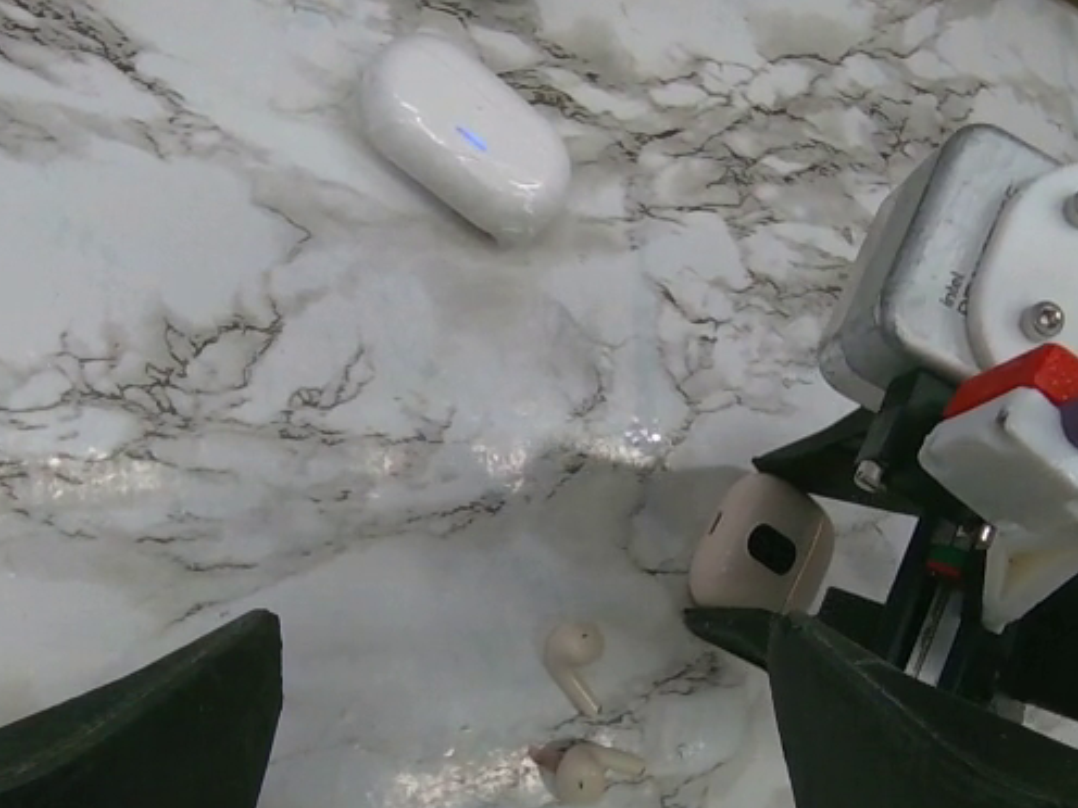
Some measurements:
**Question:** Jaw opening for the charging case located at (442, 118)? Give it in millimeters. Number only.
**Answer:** 39

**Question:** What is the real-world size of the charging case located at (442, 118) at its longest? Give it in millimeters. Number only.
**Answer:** 65

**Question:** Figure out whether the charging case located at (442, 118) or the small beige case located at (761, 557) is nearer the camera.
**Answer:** charging case

